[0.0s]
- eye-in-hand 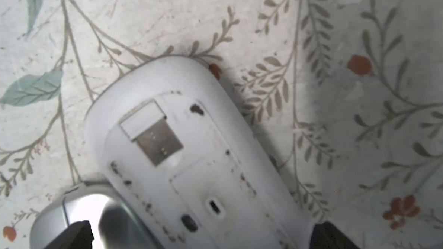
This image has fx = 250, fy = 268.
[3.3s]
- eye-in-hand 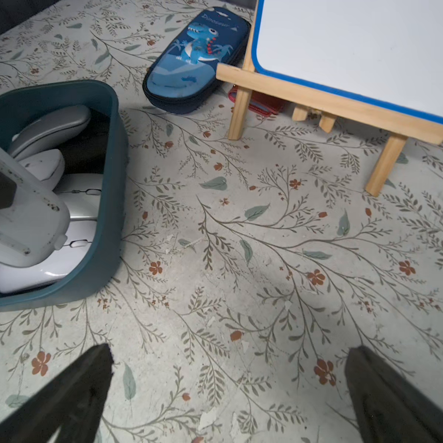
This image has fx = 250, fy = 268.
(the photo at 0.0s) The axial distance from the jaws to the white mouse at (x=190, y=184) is 6 millimetres.
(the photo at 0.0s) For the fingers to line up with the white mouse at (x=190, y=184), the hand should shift 6 millimetres to the left.
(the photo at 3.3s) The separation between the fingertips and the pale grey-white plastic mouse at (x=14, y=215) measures 162 millimetres.
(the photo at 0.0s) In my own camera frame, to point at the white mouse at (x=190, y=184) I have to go up.
